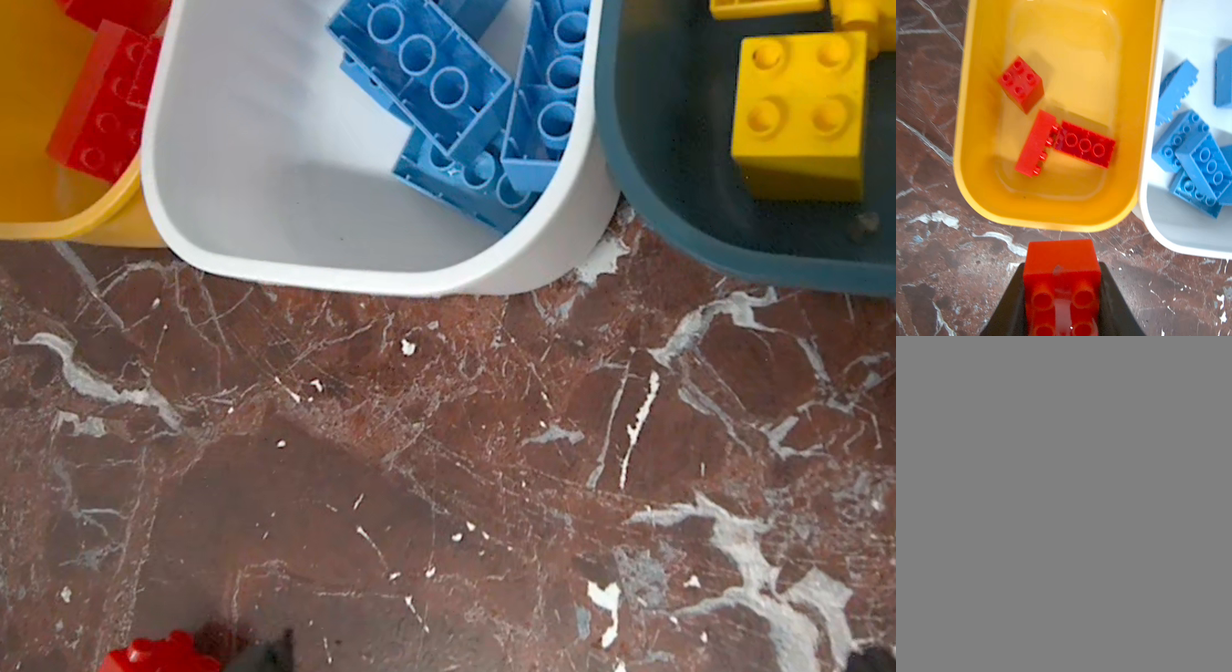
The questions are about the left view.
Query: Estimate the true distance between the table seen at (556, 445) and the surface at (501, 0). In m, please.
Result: Looks like 0.156 m.
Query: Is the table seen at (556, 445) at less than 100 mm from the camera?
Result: Nope.
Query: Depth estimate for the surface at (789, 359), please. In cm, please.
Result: 21.1 cm, roughly.
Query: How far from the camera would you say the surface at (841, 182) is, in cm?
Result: 18.8 cm.
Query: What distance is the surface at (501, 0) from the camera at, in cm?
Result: Maybe 27.4 cm.
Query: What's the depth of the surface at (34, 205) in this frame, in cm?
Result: About 38.1 cm from the camera.
